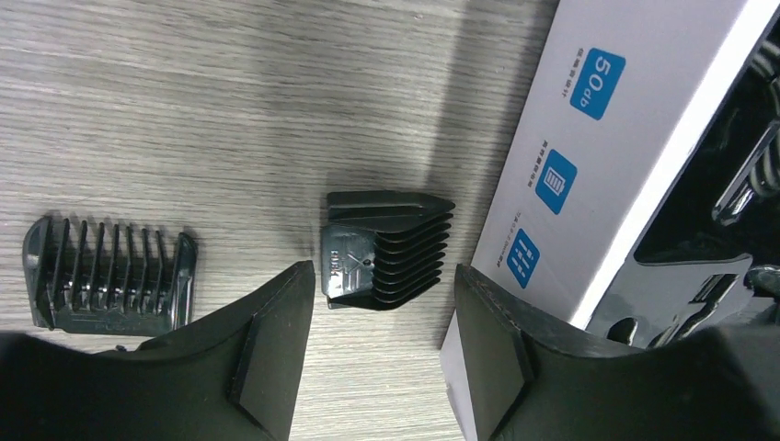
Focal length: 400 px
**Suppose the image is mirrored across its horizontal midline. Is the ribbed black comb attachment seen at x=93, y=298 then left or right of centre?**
Left

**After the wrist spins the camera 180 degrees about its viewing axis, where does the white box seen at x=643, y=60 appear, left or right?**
Left

